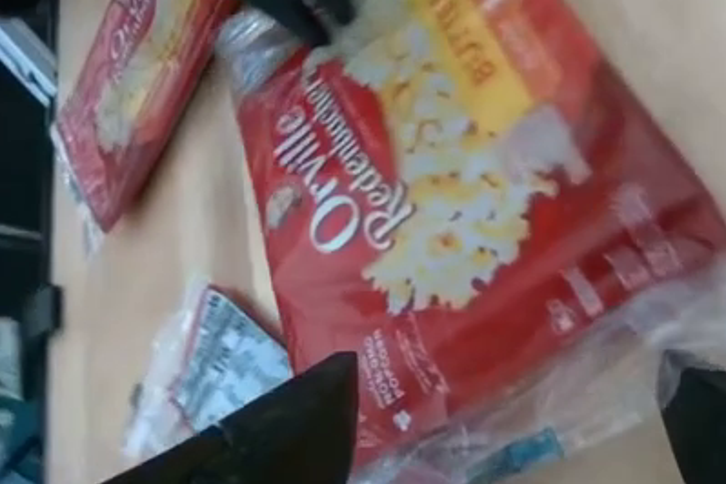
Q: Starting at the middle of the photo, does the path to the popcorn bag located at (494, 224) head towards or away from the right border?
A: Towards.
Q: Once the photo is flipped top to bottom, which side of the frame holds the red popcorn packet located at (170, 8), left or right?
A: Left.
